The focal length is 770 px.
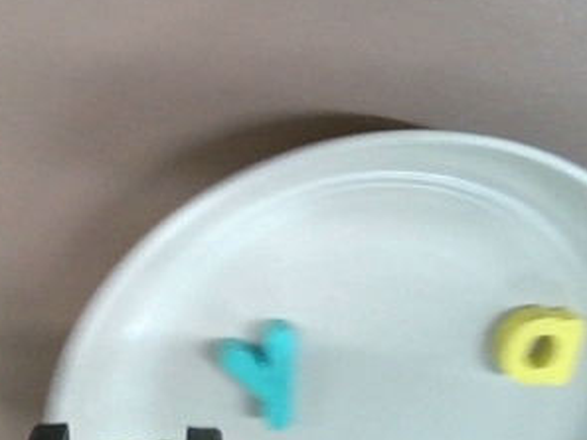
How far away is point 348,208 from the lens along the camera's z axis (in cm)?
22.6

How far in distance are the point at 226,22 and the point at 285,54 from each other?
0.019 metres

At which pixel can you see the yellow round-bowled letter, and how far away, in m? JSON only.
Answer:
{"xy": [538, 342], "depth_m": 0.259}

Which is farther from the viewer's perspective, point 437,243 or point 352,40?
point 437,243

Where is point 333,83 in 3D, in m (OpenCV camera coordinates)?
(0.011, -0.039, 0.220)

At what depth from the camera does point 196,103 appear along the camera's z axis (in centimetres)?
21.3

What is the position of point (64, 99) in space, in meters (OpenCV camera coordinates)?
(-0.063, -0.033, 0.205)

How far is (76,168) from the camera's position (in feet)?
0.695

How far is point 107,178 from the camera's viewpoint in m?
0.215

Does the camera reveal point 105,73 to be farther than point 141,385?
No

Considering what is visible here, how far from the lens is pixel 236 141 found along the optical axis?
219mm

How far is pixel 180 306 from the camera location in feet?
0.738

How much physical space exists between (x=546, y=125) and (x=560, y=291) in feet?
0.171

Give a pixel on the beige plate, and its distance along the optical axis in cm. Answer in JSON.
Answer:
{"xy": [396, 235], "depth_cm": 23.4}

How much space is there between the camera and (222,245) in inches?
8.66

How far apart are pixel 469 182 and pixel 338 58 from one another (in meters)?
0.051

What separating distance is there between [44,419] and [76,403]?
0.027 metres

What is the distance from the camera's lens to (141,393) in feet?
0.760
